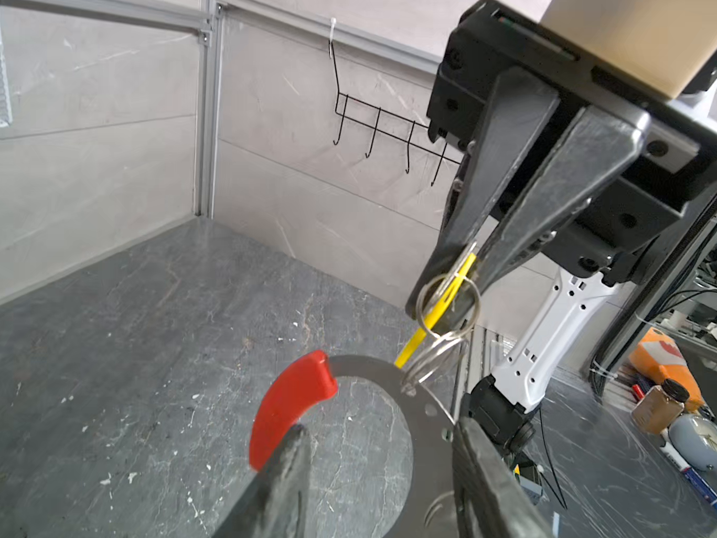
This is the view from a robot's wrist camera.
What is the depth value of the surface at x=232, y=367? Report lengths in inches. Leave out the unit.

23.3

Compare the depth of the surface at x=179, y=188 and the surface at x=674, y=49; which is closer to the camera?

surface at x=674, y=49

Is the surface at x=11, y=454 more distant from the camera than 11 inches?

Yes.

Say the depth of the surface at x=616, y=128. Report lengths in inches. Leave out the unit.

3.8

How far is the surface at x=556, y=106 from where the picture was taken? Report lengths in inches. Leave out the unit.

4.1

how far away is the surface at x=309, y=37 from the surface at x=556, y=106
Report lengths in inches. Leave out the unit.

28.7

